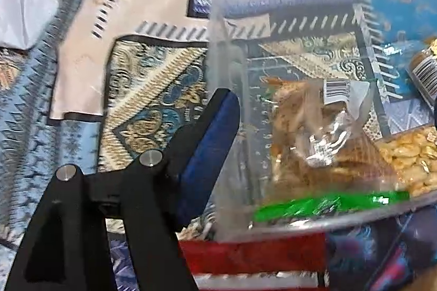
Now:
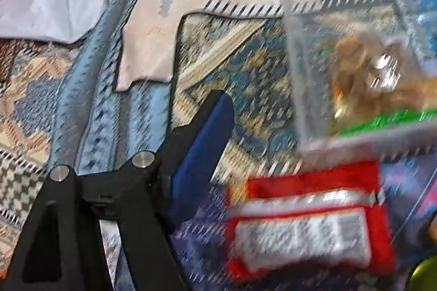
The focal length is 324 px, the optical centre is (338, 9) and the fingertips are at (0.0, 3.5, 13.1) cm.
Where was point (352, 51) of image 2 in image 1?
[292, 104]
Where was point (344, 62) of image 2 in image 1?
[279, 119]
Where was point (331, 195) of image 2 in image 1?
[267, 276]
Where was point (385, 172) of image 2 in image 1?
[335, 243]
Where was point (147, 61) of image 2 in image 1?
[77, 91]
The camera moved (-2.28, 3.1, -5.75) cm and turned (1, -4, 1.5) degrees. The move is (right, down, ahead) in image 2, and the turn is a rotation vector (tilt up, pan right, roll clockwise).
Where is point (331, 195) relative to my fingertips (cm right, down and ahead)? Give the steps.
In image 1: (267, 276)
Lens distortion: too large to triangulate
Estimated depth ≈ 19.1 cm
Right of the camera ≈ -0.5 cm
Down from the camera ≈ 12.5 cm
From the fingertips = (right, down, depth) − fingertips = (-0.5, 12.5, 19.1) − (0.0, 3.5, 13.1) = (-0.5, 9.0, 6.0) cm
Between the fingers? no
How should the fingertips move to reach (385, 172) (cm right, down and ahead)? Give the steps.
In image 1: (335, 243)
Lens distortion: too large to triangulate
Estimated depth ≈ 22.8 cm
Right of the camera ≈ 3.7 cm
Down from the camera ≈ 12.7 cm
From the fingertips = (right, down, depth) − fingertips = (3.7, 12.7, 22.8) − (0.0, 3.5, 13.1) = (3.7, 9.2, 9.7) cm
Between the fingers? no
